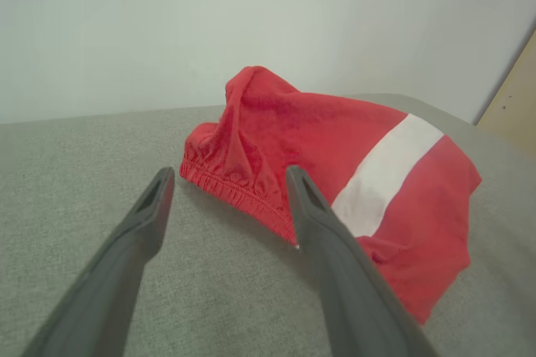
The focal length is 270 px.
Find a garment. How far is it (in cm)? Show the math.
Pixel: (395, 177)
Opposite edges: (226, 101), (467, 249)
Apparent span = sqrt((467 - 226)^2 + (249 - 101)^2) = 283 px
True span ≈ 21.6 cm
Depth = focal length * true span / apparent span = 270 * 21.6 / 283 = 20.6 cm
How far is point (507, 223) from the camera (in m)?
0.271
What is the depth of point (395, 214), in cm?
19.2
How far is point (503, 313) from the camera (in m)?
0.191
